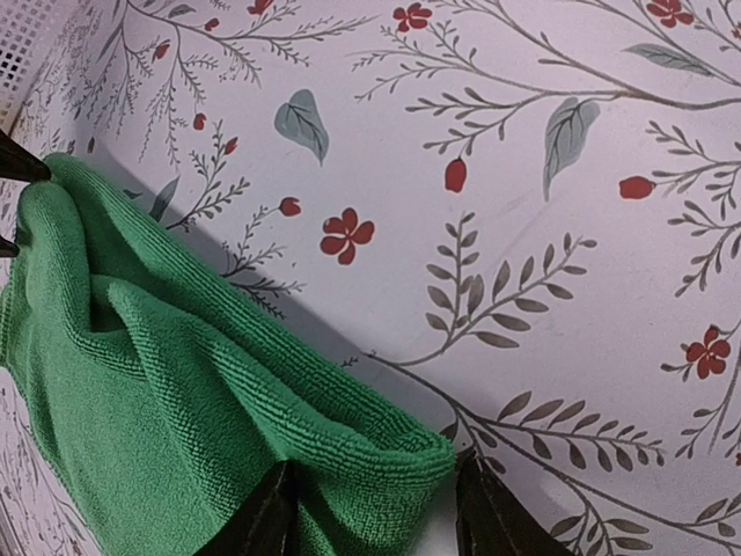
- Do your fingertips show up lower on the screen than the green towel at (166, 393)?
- yep
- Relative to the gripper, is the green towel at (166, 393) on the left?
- yep
